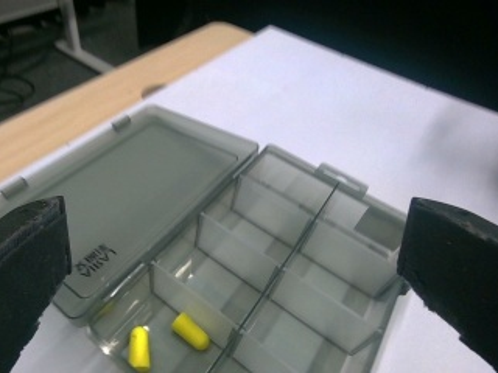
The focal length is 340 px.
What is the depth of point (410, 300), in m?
0.248
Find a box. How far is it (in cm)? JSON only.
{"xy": [224, 233], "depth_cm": 22.5}
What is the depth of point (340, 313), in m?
0.197
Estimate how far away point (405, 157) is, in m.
0.359
